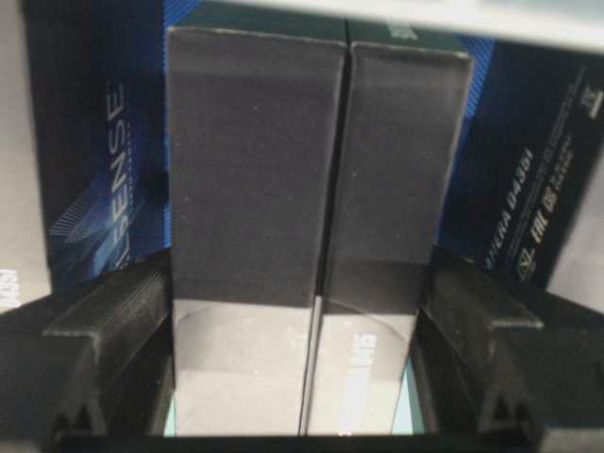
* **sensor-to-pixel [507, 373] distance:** 3.3 in.
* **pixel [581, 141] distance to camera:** 4.4 in.
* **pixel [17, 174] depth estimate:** 4.7 in.
